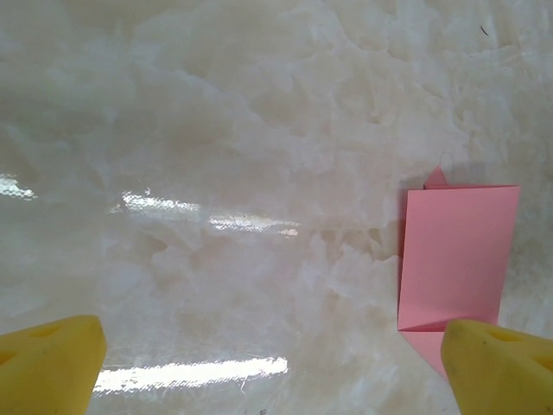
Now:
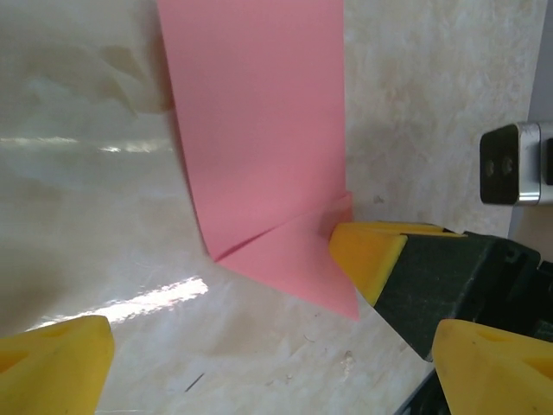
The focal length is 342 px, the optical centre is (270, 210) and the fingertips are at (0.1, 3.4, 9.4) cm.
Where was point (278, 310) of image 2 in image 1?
[420, 395]
